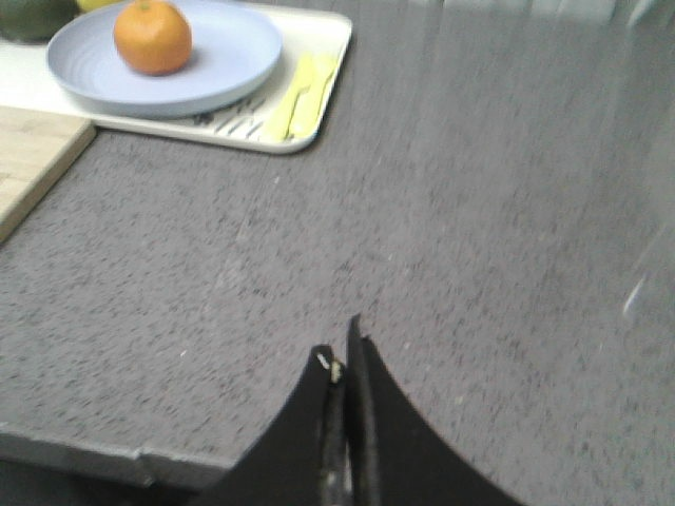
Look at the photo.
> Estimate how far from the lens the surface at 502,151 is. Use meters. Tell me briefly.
Roughly 0.474 metres.
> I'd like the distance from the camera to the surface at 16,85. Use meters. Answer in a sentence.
That's 0.509 metres.
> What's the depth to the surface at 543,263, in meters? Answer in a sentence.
The camera is 0.377 metres from the surface at 543,263.
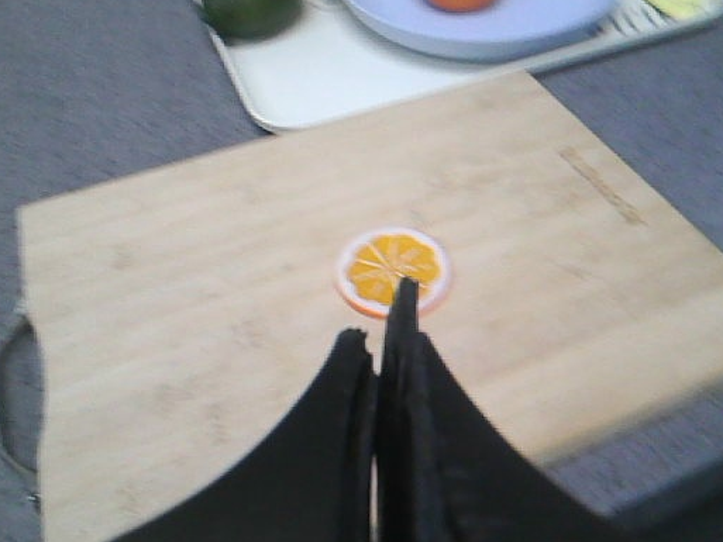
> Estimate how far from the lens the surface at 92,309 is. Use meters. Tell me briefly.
Roughly 0.342 metres.
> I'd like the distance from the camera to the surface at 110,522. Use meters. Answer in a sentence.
That's 0.274 metres.
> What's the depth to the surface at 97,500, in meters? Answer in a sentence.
The camera is 0.281 metres from the surface at 97,500.
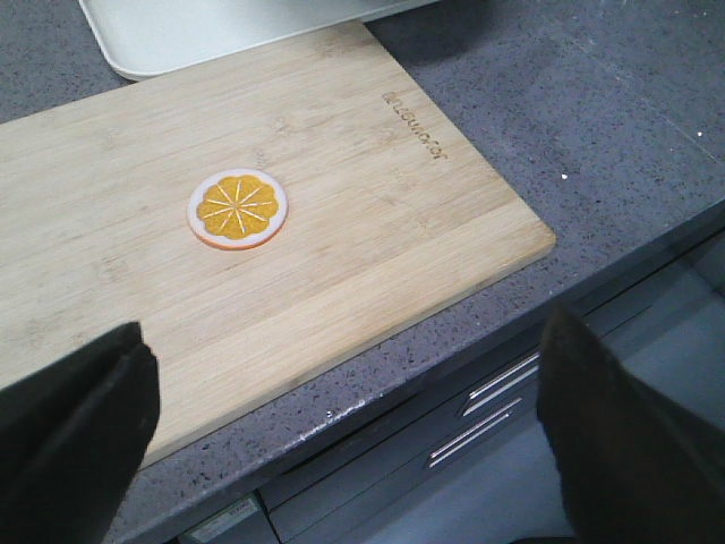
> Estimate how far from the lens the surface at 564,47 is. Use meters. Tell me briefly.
Roughly 0.449 metres.
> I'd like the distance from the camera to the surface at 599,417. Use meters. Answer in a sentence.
That's 0.087 metres.
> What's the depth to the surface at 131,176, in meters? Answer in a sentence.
The camera is 0.337 metres from the surface at 131,176.
